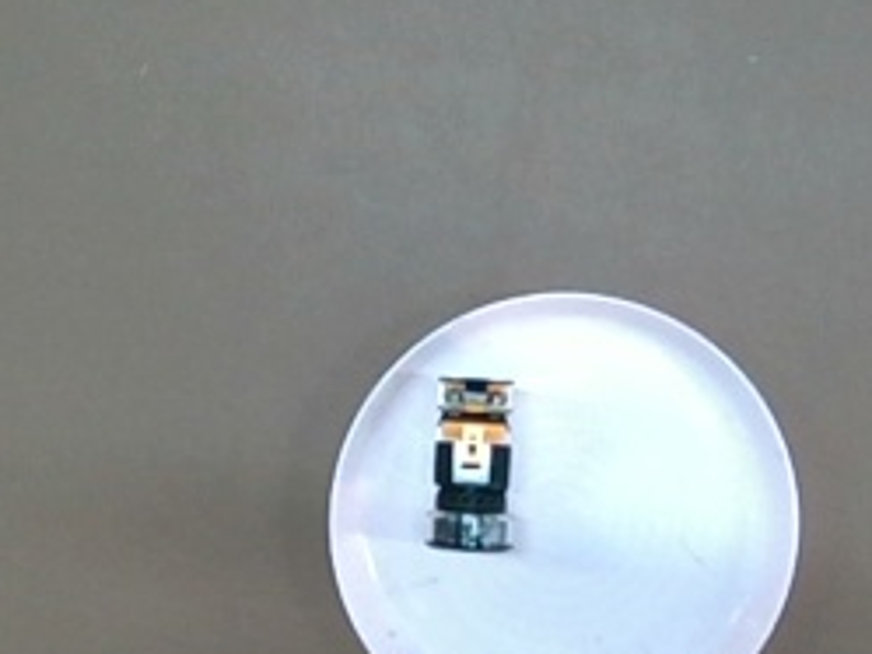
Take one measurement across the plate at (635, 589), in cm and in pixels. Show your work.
Real size ≈ 18.6 cm
Edge pixels: (330, 524), (796, 524)
Apparent size = 796 - 330 = 466 px
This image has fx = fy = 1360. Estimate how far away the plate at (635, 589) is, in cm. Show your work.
Depth = focal length · real size / apparent size = 1360 · 18.6 / 466 = 54.3 cm
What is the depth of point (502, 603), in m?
0.560
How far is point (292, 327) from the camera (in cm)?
55.4
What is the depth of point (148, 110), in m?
0.545
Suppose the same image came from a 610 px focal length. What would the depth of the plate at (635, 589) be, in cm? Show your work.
Depth = focal length · real size / apparent size = 610 · 18.6 / 466 = 24.3 cm
